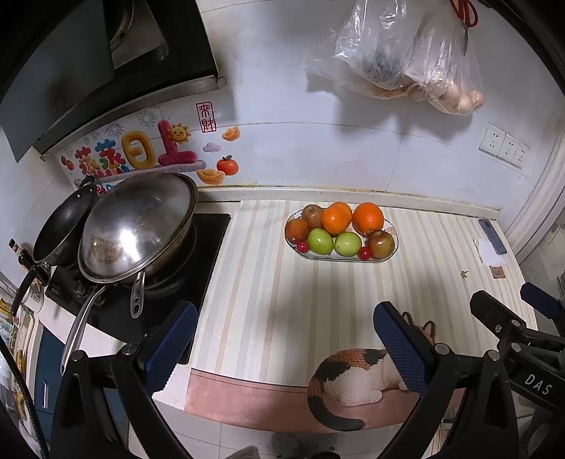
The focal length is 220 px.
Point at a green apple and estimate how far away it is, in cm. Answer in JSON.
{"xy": [348, 243], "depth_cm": 44.5}
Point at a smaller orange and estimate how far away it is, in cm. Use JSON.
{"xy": [334, 217], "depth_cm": 44.7}
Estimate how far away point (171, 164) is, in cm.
54.8
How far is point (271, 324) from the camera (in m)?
0.40
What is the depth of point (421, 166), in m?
0.48
